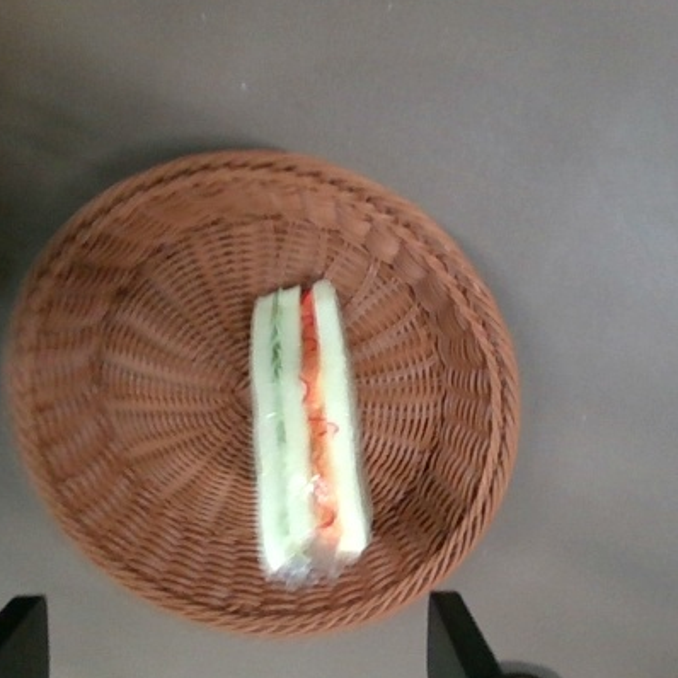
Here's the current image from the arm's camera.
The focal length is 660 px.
Width-wise, the basket located at (57, 367) comes in at 285mm.
Relative to the camera, the basket located at (57, 367) sits at a depth of 382mm.
Between the sandwich located at (310, 435) and the basket located at (57, 367), the distance is 169mm.
